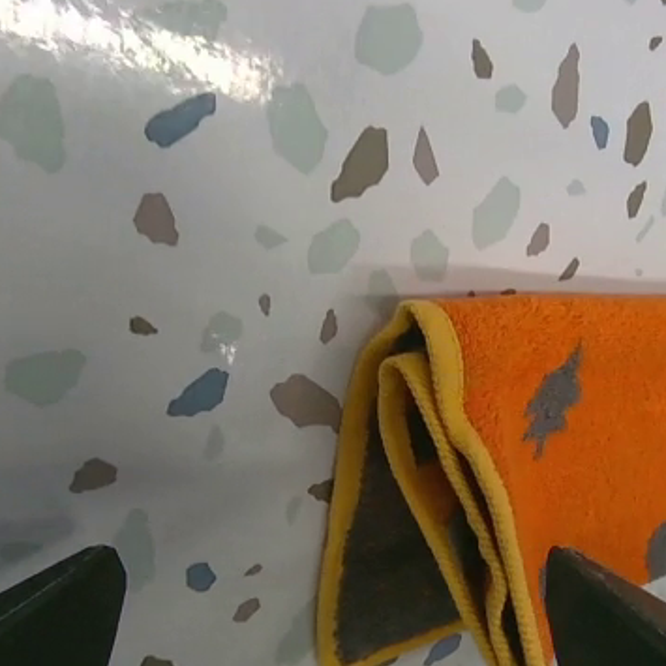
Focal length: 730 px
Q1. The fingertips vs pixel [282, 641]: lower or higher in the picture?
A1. higher

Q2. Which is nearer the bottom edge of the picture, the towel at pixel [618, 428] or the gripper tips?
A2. the gripper tips

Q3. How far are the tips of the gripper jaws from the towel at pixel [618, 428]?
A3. 0.151 meters

